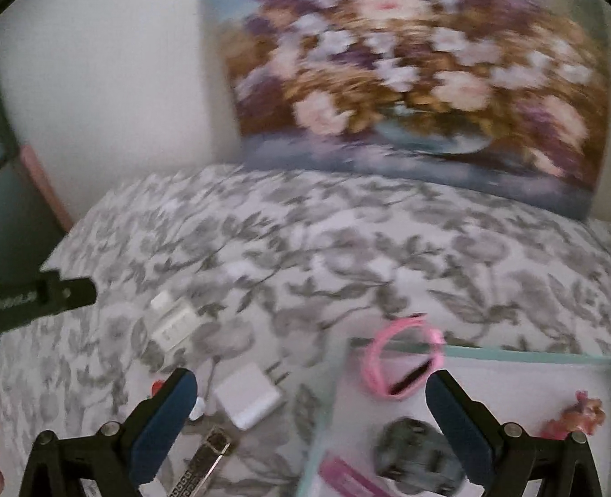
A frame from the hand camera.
depth of the spot at pixel column 284, row 143
Use a full sentence. Answer: The camera's distance to the spot at pixel column 284, row 143 comes out to 424 mm.
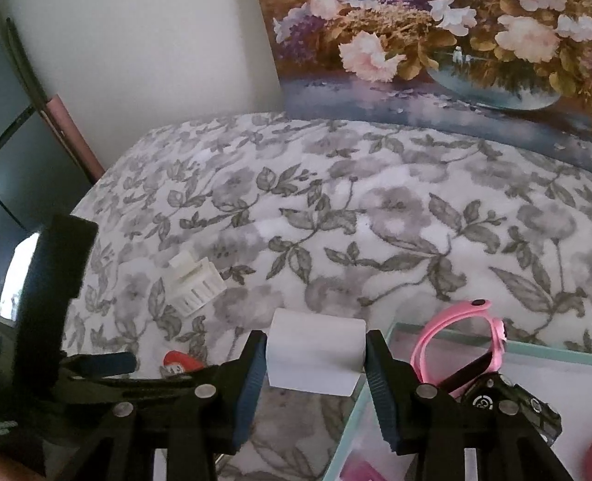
depth of the spot at pixel column 383, row 343
Use a full sentence. Answer: The camera's distance to the spot at pixel column 383, row 343 comes out to 103 mm.
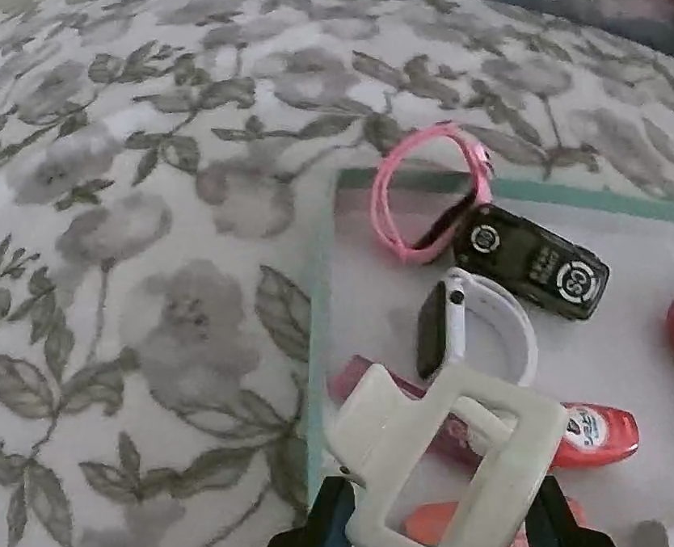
depth of the spot at pixel column 64, row 473
Use a full sentence. Answer: The camera's distance to the spot at pixel column 64, row 473 comes out to 184 mm.
